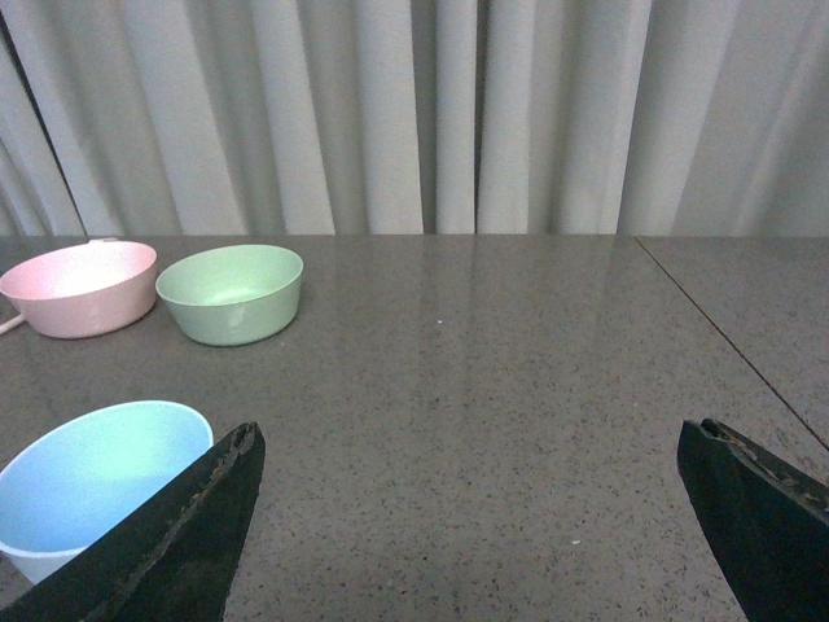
Does the green bowl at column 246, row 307 lie closer than 700 millimetres to the tips of the claw?

yes

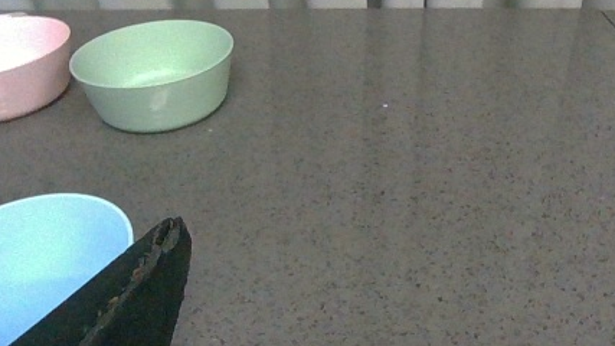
Does the shallow pink bowl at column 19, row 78 lie closer than 300 millimetres to the tips of the claw?

no

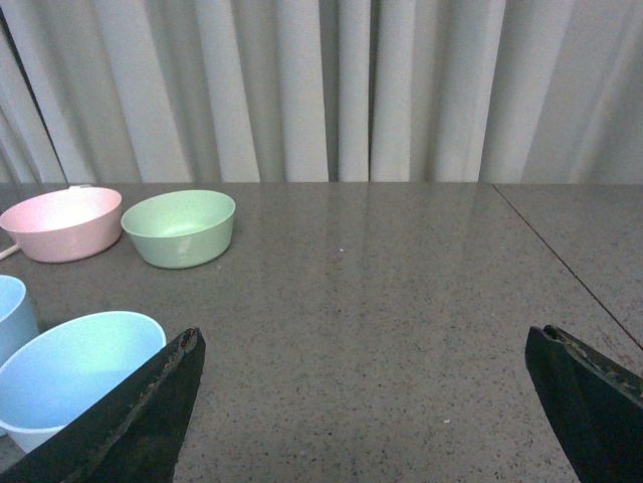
Does the green bowl at column 166, row 244 lie closer than 200 millimetres to the tips of the claw?

no

